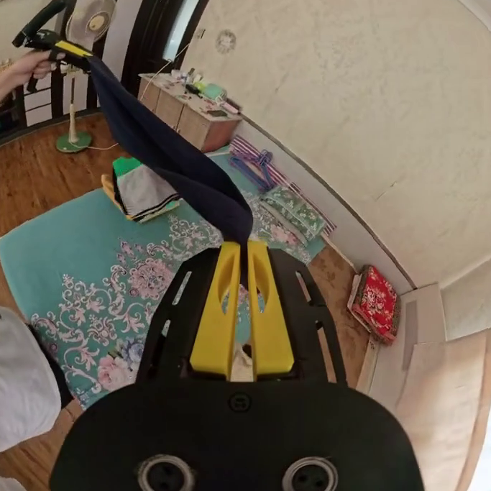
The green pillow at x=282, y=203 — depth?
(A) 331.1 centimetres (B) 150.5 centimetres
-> (B) 150.5 centimetres
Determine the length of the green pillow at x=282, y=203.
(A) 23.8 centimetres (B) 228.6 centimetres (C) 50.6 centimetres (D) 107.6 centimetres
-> (C) 50.6 centimetres
